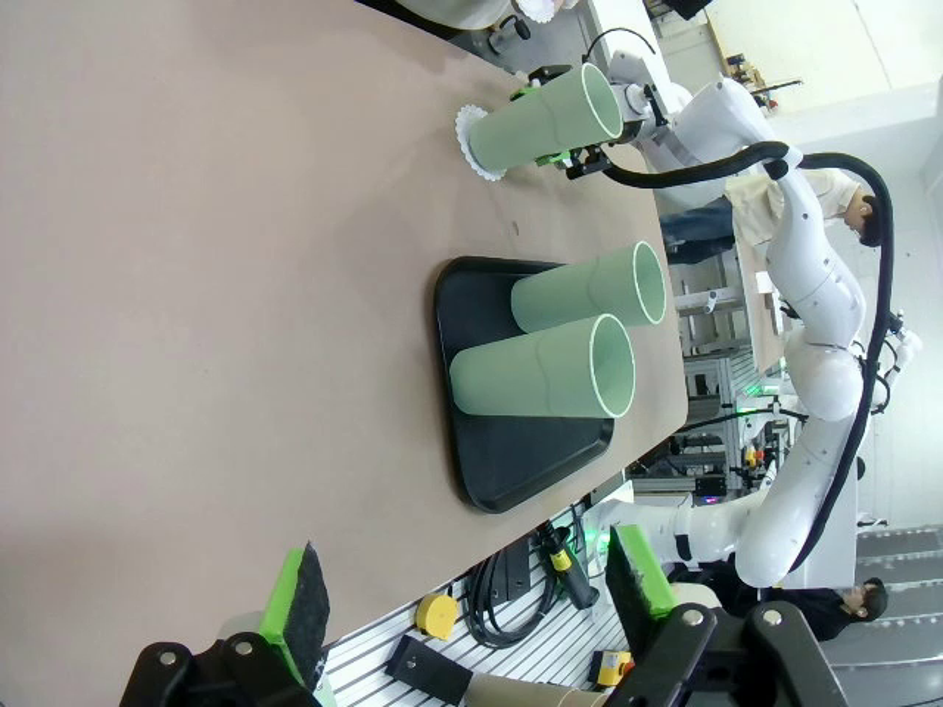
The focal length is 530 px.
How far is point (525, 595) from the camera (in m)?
0.808
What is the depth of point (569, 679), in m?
0.889
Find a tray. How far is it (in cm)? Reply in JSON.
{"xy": [509, 457], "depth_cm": 56.9}
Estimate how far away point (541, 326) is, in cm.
58.4
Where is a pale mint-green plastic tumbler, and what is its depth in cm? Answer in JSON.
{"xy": [570, 368], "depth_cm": 40.9}
